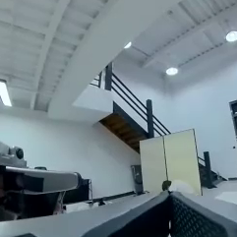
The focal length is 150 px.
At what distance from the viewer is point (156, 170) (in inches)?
145.13

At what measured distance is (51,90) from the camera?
361.4 centimetres

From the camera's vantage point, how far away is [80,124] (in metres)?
4.976

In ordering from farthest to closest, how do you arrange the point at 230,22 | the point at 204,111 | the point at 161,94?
1. the point at 161,94
2. the point at 204,111
3. the point at 230,22

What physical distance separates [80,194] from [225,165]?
5291mm

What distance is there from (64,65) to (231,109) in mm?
5904

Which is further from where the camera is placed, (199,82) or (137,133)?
(199,82)

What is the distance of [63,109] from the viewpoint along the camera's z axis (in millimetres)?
3805

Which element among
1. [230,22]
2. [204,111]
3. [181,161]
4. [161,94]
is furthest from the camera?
[161,94]

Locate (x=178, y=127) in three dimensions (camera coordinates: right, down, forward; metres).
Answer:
(2.903, 0.442, 6.826)

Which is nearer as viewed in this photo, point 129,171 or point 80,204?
point 80,204

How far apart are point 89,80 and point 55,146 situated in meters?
2.722

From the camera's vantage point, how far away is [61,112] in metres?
3.996

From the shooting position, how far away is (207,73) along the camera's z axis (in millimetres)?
5921

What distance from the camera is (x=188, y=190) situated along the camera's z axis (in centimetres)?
245.9

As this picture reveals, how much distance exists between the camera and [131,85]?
6.312 metres

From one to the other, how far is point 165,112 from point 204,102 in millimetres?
1971

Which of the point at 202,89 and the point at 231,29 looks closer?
the point at 231,29

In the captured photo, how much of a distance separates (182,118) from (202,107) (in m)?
1.202

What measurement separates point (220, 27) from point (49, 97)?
6474mm

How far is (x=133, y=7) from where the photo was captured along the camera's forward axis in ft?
3.940

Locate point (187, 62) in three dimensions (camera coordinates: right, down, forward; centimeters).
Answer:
(340.2, -298.9, 678.9)

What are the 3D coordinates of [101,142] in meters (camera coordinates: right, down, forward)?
(-0.580, 0.826, 5.175)
